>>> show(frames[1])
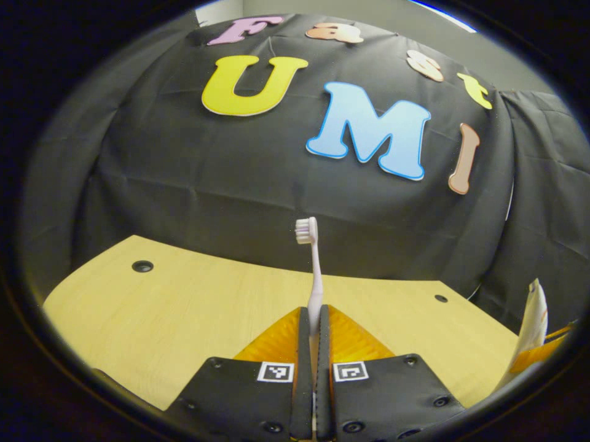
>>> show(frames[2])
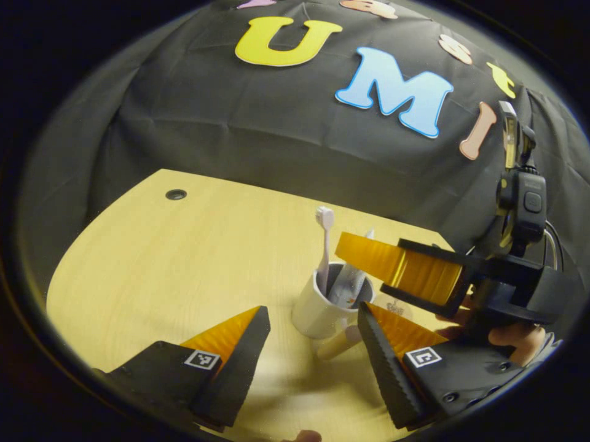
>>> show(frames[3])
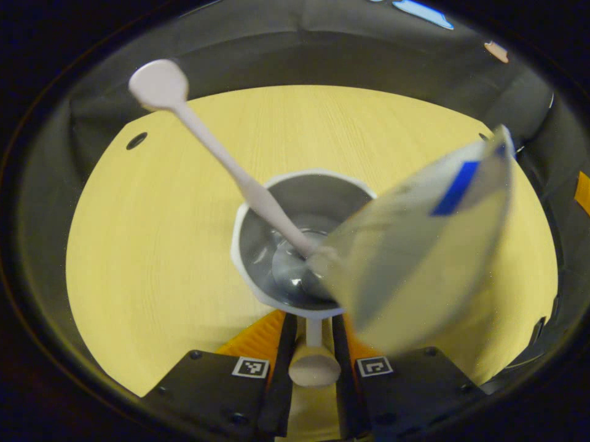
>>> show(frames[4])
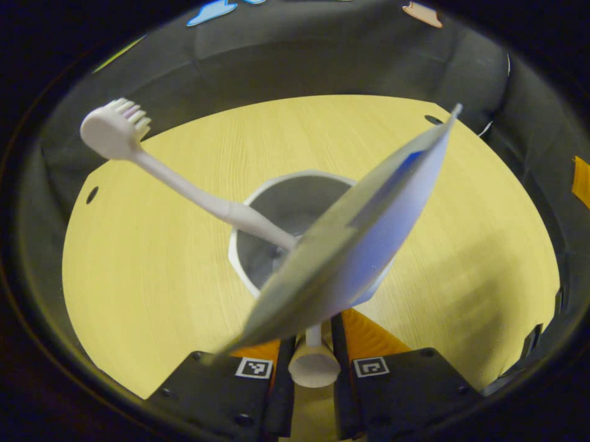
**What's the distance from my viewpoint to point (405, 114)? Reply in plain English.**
13.3 inches from the camera.

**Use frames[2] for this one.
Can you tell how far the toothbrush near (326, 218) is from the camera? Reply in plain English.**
Roughly 7.1 inches.

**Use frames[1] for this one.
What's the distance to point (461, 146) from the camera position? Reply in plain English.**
That's 20.8 inches.

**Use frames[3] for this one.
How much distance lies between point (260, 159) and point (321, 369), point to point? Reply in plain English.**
Somewhere around 9.9 inches.

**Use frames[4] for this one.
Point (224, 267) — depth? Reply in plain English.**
That's 7.7 inches.

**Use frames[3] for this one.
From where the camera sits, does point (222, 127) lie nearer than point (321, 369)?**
no

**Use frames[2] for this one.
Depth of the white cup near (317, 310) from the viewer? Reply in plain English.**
Maybe 8.0 inches.

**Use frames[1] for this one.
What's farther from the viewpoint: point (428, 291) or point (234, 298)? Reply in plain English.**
Point (428, 291) is more distant.

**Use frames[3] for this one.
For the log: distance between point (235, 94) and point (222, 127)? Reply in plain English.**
Looks like 6.3 inches.

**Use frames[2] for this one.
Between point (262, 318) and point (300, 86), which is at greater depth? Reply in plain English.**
Point (300, 86) sits farther back.

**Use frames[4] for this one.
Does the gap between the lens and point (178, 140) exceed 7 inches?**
yes

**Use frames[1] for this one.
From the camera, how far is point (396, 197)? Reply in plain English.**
The camera is 23.2 inches from point (396, 197).

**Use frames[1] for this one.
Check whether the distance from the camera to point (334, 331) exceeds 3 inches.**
yes

